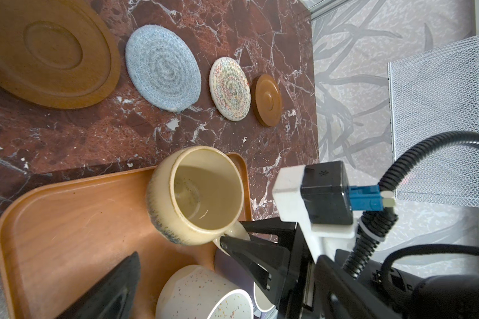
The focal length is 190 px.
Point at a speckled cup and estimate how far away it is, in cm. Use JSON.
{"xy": [200, 299], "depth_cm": 19.8}
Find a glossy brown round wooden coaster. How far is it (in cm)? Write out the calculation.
Pixel: (267, 102)
Edges: (265, 74), (268, 126)
Size in the image = √((268 − 265)² + (126 − 74)²) = 52 px
True size ≈ 11.0 cm
Depth = focal length × true size / size in the image = 190 × 11.0 / 52 = 40.2 cm
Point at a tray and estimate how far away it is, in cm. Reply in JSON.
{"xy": [70, 228], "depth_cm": 18.3}
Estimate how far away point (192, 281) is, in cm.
22.2
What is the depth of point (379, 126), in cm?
60.1
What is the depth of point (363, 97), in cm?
62.1
